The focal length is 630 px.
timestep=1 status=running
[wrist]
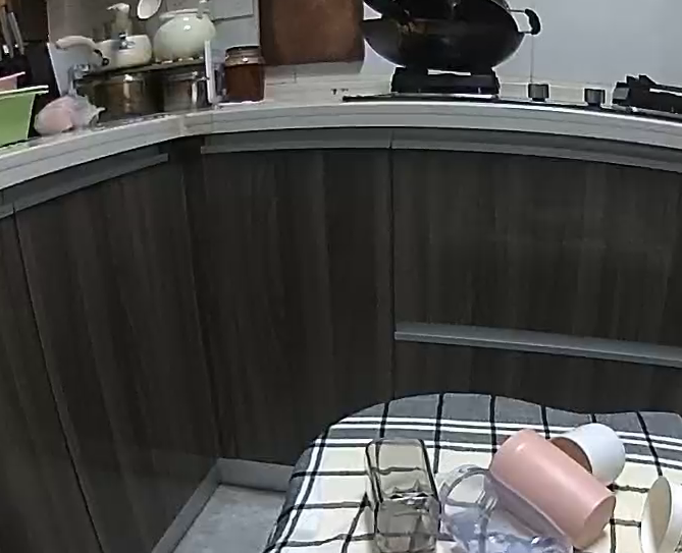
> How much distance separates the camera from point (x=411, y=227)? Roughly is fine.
106 centimeters.
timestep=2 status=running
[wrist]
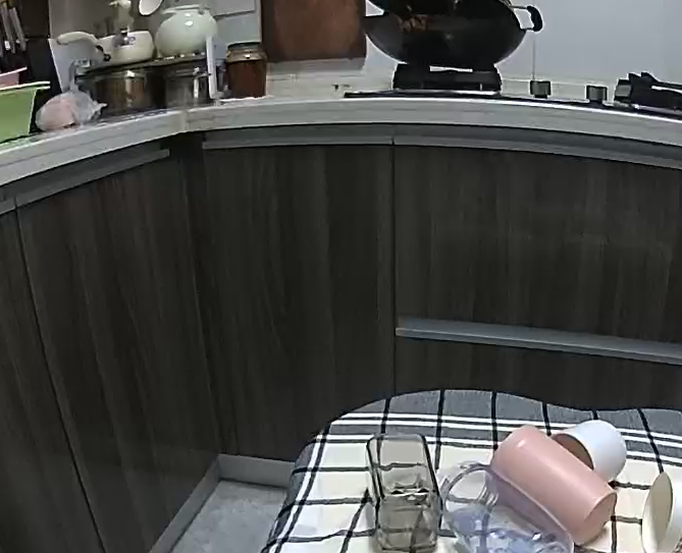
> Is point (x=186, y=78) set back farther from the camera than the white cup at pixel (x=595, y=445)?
Yes.
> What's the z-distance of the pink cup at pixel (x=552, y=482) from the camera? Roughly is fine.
49 centimeters.
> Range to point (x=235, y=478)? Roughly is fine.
134 centimeters.
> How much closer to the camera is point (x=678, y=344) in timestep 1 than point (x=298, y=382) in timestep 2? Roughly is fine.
23 centimeters.
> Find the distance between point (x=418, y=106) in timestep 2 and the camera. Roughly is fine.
98 centimeters.
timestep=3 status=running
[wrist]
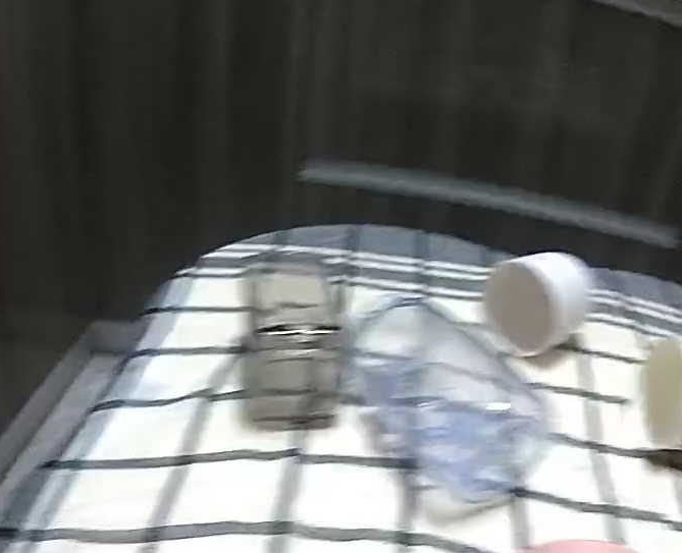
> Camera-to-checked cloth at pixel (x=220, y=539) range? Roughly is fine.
27 centimeters.
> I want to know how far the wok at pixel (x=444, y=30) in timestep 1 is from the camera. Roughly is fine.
110 centimeters.
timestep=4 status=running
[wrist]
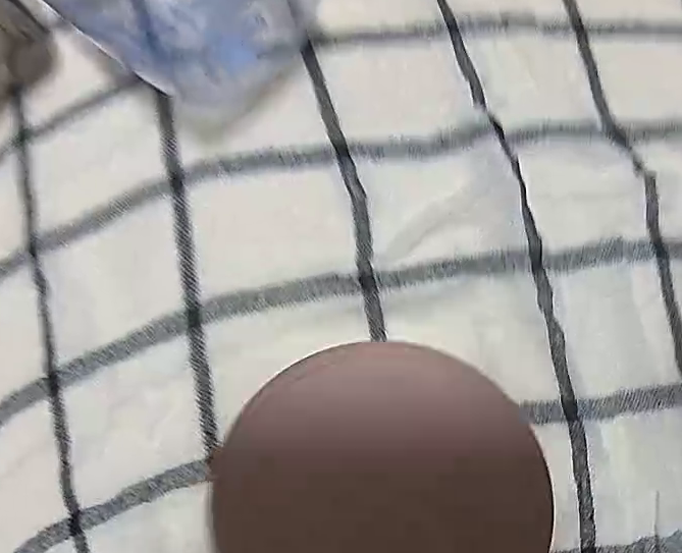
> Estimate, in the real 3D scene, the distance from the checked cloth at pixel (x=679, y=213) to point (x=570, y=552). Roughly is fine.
14 centimeters.
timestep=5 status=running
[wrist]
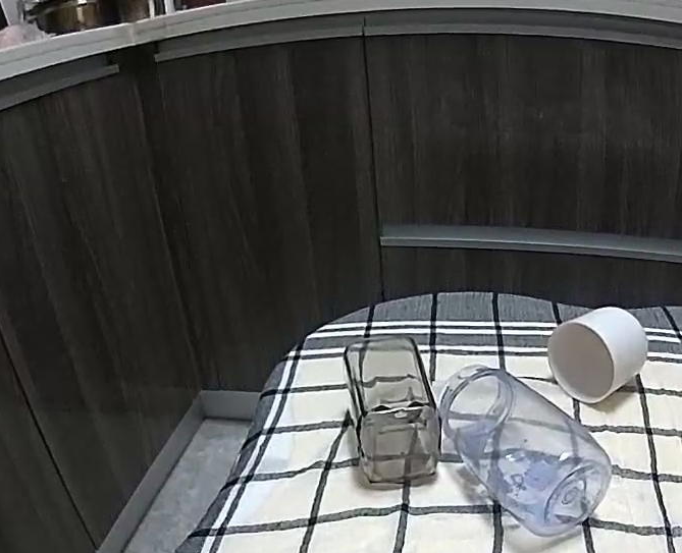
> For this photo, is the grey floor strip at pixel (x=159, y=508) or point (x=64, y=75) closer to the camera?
Point (x=64, y=75).
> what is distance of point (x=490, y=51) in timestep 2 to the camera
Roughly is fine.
118 centimeters.
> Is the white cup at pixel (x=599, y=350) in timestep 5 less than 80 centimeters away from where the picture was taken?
Yes.
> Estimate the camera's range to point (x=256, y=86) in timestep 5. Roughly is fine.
96 centimeters.
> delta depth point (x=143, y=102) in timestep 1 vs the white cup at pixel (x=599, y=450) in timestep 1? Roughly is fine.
99 centimeters.
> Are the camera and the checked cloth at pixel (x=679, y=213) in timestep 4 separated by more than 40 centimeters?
No.
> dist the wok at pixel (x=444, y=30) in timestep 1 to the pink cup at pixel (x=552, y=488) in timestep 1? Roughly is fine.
89 centimeters.
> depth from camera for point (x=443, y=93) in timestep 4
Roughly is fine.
24 centimeters.
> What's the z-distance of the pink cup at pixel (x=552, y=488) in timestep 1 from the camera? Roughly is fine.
49 centimeters.
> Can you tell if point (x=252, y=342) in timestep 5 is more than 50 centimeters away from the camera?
Yes.
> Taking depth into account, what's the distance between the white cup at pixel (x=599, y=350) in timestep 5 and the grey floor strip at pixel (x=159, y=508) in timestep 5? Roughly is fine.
89 centimeters.
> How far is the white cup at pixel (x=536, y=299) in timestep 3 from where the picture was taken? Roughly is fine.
41 centimeters.
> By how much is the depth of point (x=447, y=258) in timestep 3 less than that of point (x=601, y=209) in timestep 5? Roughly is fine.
36 centimeters.
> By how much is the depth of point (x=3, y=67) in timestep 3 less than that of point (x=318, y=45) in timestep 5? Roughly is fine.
17 centimeters.
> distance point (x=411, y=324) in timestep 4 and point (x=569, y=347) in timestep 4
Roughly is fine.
6 centimeters.
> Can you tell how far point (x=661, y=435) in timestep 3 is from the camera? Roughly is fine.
34 centimeters.
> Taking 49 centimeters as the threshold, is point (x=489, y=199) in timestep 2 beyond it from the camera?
Yes.
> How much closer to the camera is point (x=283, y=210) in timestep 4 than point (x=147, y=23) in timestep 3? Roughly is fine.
64 centimeters.
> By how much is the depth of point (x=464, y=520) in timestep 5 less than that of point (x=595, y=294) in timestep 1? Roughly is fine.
64 centimeters.
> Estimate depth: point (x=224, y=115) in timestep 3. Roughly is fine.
93 centimeters.
